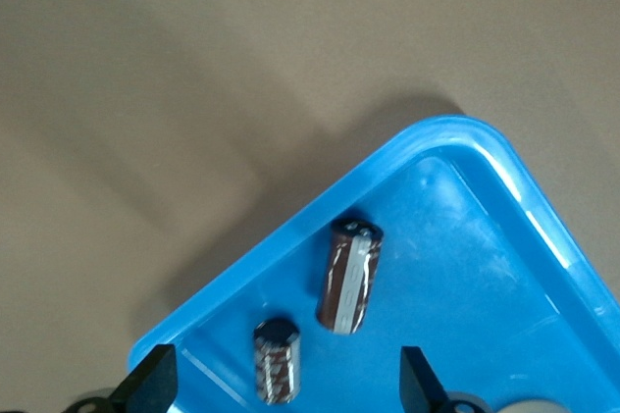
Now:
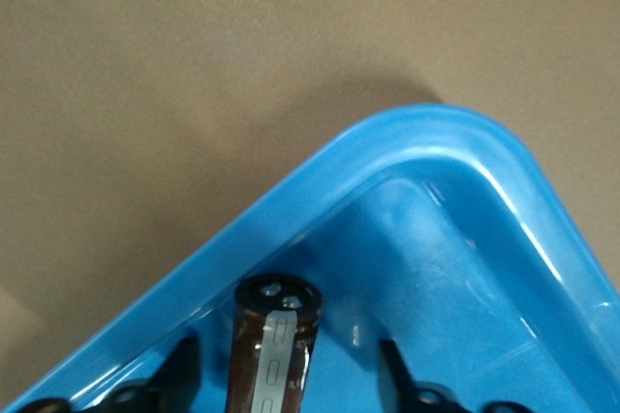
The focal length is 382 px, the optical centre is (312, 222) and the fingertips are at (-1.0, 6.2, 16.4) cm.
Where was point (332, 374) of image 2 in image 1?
[385, 286]
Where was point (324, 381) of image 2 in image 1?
[379, 291]
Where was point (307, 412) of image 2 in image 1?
[369, 310]
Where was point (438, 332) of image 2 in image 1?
[455, 257]
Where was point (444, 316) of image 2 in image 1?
[460, 247]
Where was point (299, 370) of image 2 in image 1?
[369, 273]
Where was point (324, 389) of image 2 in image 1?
[379, 297]
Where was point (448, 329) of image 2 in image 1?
[462, 256]
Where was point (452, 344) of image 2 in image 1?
[465, 266]
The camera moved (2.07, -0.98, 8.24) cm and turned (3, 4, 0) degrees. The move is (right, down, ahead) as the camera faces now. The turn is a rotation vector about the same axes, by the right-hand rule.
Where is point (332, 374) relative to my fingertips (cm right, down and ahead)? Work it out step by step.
Match in image 1: (385, 286)
Lens distortion: small
Without the rotation = (385, 286) rotated by (-3, -4, 0) degrees = (358, 306)
Parallax in y = 306 - 374 = -68 px
Pixels from centre = 306 - 222 = 84 px
Depth = (focal length * move down - pixels from centre * move ahead) / parallax = (382 * (-0.98) - 84 * 8.24) / (-68) = (-374.36 - 692.16) / (-68) = -1066.52 / (-68) = 15.7 cm
Right of the camera = (x - centre x) * depth / focal length = (332 - 312) * 15.7 / 382 = 0.8 cm
Down from the camera = (y - centre y) * depth / focal length = (374 - 222) * 15.7 / 382 = 6.2 cm
From the fingertips = (right, down, depth) - fingertips = (0.8, 6.2, 15.7) - (-1.0, 6.2, 16.4) = (1.8, 0.0, -0.7) cm
Between the fingers? yes
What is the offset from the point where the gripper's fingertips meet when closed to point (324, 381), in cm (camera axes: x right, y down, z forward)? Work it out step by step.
Match in image 1: (379, 291)
Lens distortion: small
Without the rotation = (379, 291) rotated by (-3, -4, 0) degrees = (352, 311)
Parallax in y = 311 - 381 = -70 px
Pixels from centre = 311 - 222 = 89 px
Depth = (focal length * move down - pixels from centre * move ahead) / parallax = (382 * (-0.98) - 89 * 8.24) / (-70) = (-374.36 - 733.36) / (-70) = -1107.72 / (-70) = 15.8 cm
Right of the camera = (x - centre x) * depth / focal length = (324 - 312) * 15.8 / 382 = 0.5 cm
Down from the camera = (y - centre y) * depth / focal length = (381 - 222) * 15.8 / 382 = 6.6 cm
From the fingertips = (right, down, depth) - fingertips = (0.5, 6.6, 15.8) - (-1.0, 6.2, 16.4) = (1.5, 0.4, -0.6) cm
Between the fingers? yes
